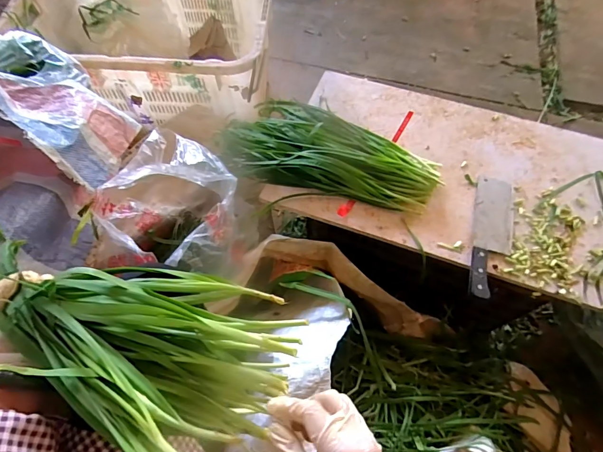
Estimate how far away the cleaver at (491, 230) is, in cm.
66.3
